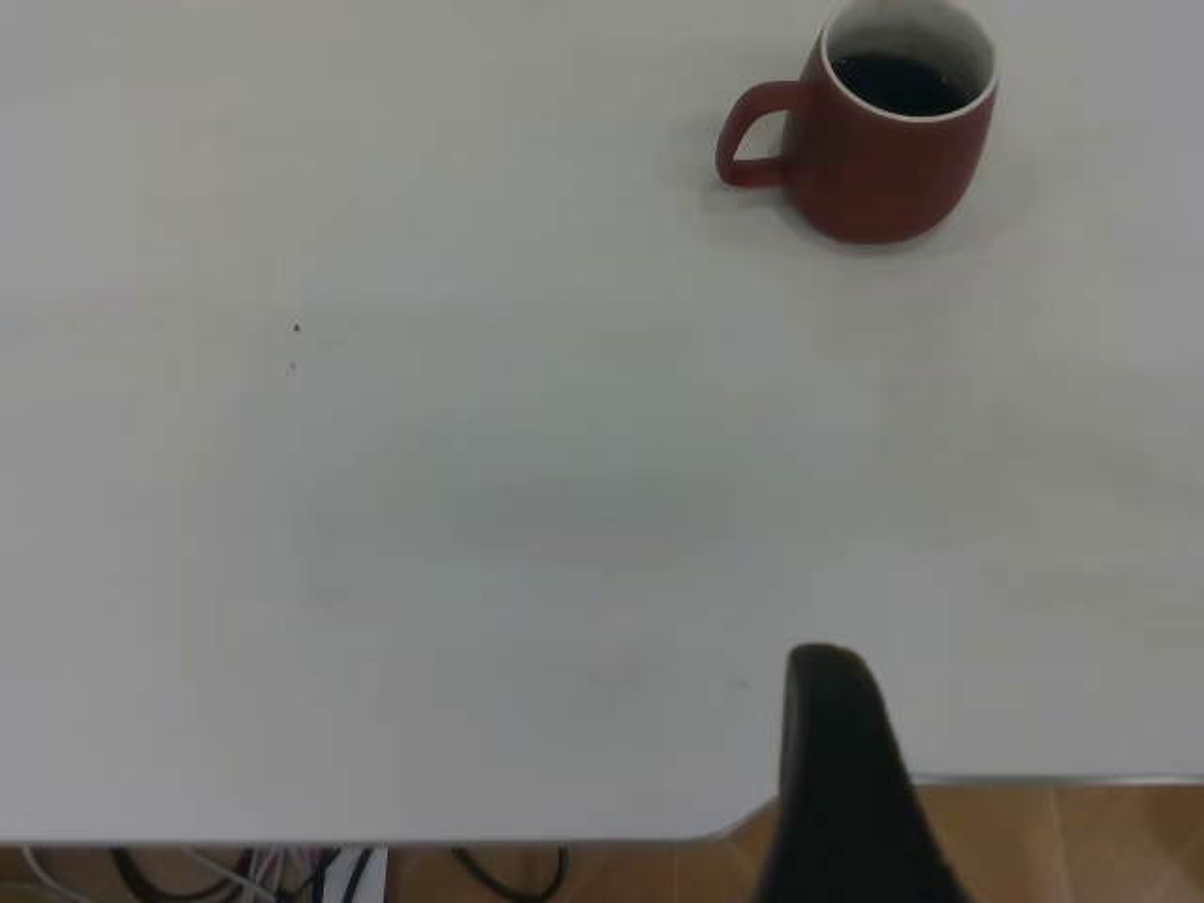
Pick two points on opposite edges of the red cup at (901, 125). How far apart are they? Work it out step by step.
Real size ≈ 9.1 cm
Endpoints: (802, 73), (976, 165)
Size in pixels = √((976 - 802)² + (165 - 73)²) = 197 px
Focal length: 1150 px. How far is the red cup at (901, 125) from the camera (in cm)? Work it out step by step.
Distance = focal length × real size / size in pixels = 1150 × 9.1 / 197 = 53.1 cm
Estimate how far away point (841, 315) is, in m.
0.558
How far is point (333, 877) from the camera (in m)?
1.502
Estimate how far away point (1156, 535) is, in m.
0.506
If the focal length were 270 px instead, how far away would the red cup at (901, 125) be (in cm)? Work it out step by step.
Distance = focal length × real size / size in pixels = 270 × 9.1 / 197 = 12.5 cm
